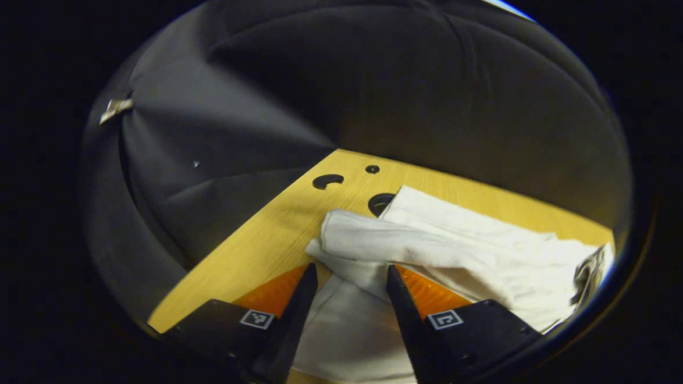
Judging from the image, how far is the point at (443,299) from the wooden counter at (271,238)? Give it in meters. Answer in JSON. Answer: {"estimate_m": 0.17}
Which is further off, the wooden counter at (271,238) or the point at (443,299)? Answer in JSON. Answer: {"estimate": "wooden counter at (271,238)"}
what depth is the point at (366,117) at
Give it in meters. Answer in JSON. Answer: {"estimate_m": 0.27}
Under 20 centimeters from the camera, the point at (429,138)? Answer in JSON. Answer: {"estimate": false}
